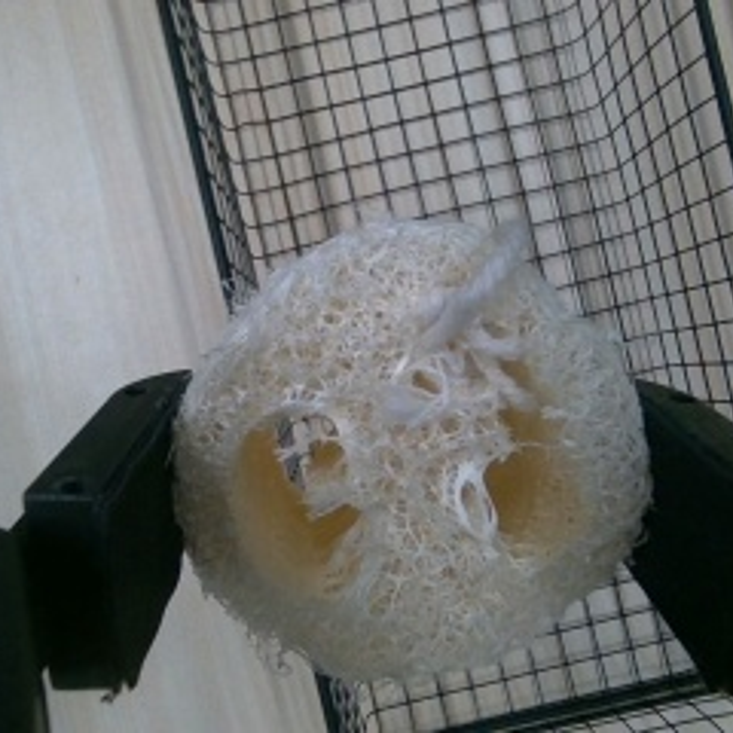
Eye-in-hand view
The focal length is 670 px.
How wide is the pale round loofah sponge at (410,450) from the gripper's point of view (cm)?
5.1 centimetres
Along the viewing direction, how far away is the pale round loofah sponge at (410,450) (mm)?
70 millimetres
